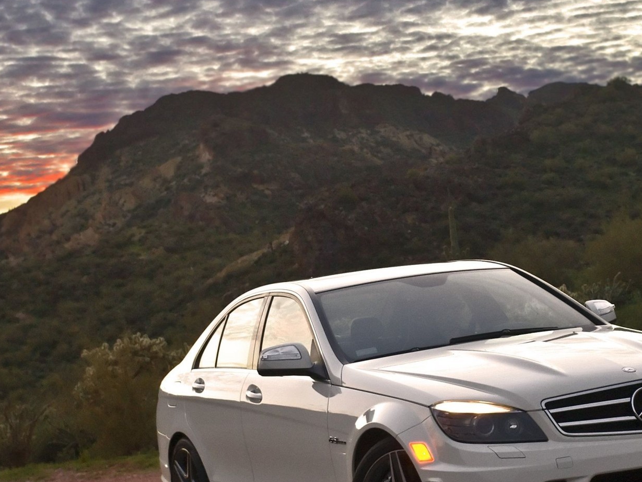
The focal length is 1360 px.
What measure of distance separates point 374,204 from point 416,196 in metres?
1.94

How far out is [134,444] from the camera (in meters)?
20.8

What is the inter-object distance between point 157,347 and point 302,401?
17750 mm

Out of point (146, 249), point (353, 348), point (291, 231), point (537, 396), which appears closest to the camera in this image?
point (537, 396)

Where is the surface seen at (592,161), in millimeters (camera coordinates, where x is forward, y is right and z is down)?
(57192, 11569, -3372)

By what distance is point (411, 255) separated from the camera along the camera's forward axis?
45473 millimetres

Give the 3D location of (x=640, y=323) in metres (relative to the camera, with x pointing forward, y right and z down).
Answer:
(27.10, 6.46, 1.68)

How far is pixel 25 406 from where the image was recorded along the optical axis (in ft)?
80.3

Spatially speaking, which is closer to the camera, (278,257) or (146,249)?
(278,257)

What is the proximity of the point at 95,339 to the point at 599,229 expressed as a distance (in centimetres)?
1791

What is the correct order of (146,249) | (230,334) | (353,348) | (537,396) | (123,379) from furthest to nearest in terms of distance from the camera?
(146,249)
(123,379)
(230,334)
(353,348)
(537,396)

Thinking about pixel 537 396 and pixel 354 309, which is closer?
pixel 537 396

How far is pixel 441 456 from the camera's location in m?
6.51

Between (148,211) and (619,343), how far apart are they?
71.4m

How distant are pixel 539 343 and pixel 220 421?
2.35m

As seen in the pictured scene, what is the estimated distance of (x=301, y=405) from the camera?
7.68 meters

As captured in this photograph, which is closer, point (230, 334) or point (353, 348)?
point (353, 348)

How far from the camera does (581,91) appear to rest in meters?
70.6

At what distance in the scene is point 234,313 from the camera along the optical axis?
909 centimetres

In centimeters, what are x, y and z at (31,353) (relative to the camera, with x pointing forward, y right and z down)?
(4877, -1017, 394)

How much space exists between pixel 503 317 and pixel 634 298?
75.9ft

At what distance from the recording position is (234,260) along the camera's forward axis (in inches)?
2233

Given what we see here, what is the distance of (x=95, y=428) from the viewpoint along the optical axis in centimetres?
2139
